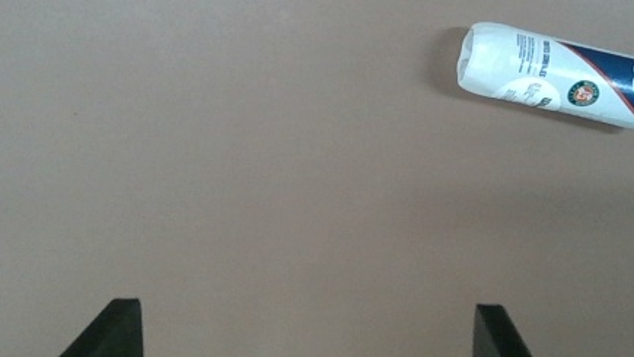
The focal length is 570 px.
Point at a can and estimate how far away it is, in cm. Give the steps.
Location: (509, 64)
Edge pixels: (563, 112), (579, 44)
Span in pixels = sqrt((579 - 563)^2 + (112 - 44)^2) = 70 px
Physical span ≈ 7.0 cm
Distance from the camera = focal length * physical span / span in pixels = 570 * 7.0 / 70 = 57.0 cm
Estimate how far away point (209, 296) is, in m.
0.674
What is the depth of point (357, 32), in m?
0.625
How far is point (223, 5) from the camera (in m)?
0.624
